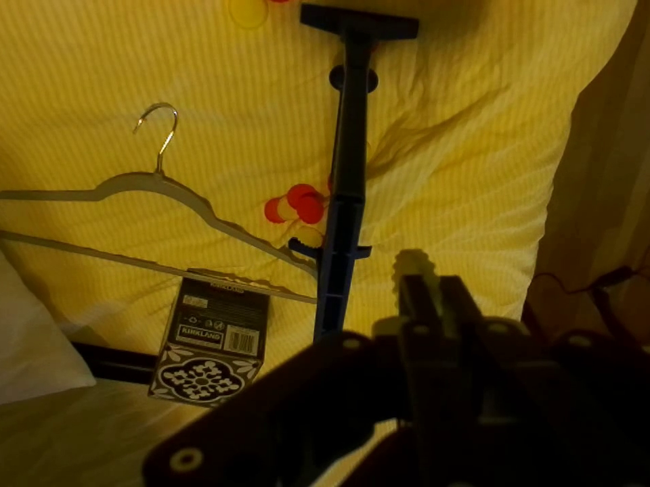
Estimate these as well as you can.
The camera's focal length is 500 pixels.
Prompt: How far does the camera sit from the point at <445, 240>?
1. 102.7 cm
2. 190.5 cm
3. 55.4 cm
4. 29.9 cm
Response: 3

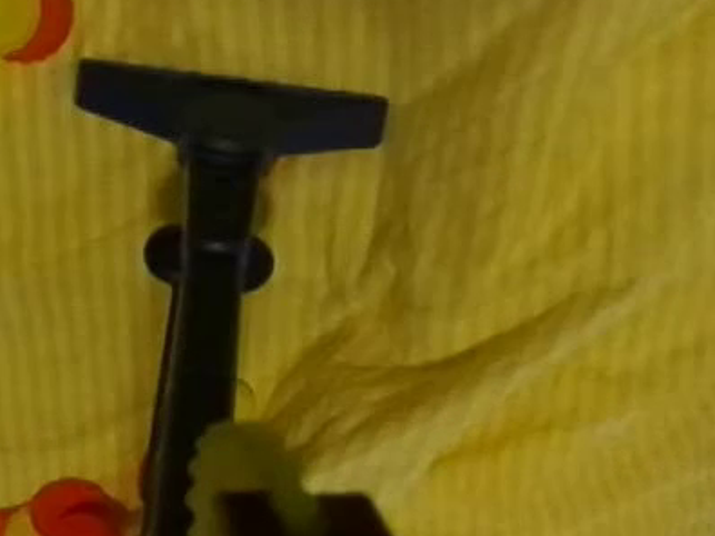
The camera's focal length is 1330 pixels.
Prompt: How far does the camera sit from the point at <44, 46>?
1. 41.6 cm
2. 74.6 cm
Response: 1

